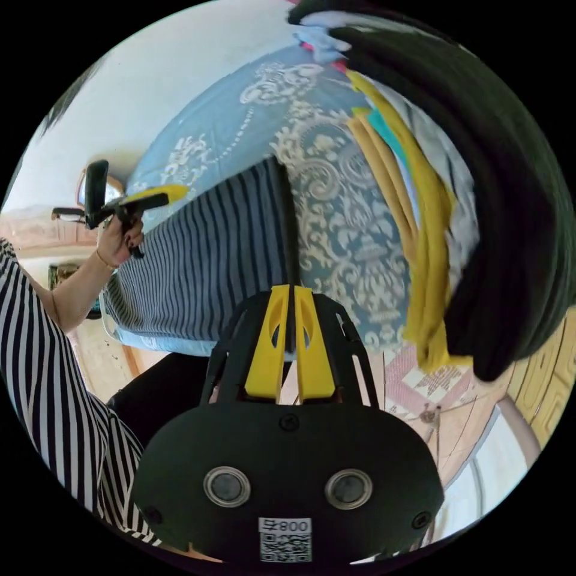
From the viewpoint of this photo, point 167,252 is 0.33 meters away.
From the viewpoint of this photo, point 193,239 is 0.29 meters away.
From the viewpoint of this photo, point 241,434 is 0.04 meters away.
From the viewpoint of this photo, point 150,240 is 0.35 meters away.
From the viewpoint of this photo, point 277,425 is 0.04 meters away.
